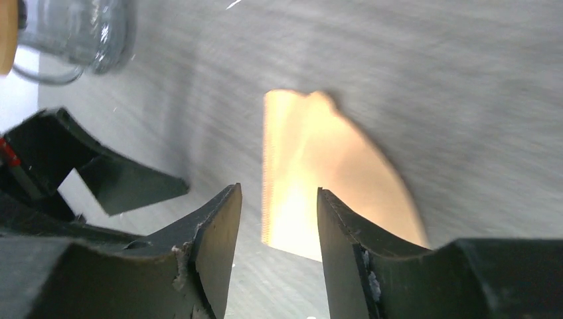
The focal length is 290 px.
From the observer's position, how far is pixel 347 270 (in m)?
0.076

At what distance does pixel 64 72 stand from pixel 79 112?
0.071 meters

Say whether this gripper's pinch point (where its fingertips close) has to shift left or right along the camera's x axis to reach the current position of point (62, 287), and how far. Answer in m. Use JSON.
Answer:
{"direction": "left", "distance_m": 0.023}

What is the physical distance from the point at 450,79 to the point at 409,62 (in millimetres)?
22

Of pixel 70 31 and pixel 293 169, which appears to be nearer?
pixel 293 169

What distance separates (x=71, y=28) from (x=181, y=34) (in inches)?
4.41

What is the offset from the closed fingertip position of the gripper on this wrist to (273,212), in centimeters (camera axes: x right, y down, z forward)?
(-0.4, 2.2, 6.6)

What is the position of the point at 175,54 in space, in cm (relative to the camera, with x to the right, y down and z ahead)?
(-9.9, -9.7, 26.4)

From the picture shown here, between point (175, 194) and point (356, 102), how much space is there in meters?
0.187

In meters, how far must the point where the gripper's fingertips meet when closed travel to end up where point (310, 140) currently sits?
0.055

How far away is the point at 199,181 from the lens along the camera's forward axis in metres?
0.262

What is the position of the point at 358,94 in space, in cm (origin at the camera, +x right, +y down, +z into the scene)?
(4.4, -3.9, 16.9)

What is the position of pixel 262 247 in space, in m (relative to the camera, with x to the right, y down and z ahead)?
(-0.016, 0.068, 0.226)

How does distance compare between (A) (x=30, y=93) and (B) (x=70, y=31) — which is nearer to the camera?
(B) (x=70, y=31)

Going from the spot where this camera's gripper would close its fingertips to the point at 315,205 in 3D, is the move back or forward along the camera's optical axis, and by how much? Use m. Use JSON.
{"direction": "forward", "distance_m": 0.044}

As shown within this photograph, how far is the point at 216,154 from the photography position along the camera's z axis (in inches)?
9.65

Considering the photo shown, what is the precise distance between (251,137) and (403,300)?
0.595ft

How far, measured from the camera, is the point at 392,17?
15.3 centimetres

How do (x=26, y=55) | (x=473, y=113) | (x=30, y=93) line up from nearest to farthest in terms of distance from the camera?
(x=473, y=113), (x=26, y=55), (x=30, y=93)

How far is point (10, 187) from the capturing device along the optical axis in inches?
7.48

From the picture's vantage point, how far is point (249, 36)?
211 millimetres

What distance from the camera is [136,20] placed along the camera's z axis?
0.295m

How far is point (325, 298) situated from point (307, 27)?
18.1cm

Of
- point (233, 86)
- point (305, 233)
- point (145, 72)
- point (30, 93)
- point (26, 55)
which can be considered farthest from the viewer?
point (30, 93)

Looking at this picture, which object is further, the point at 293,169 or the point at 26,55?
the point at 26,55

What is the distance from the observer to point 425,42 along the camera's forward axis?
0.145m

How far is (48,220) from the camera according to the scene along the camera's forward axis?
157mm
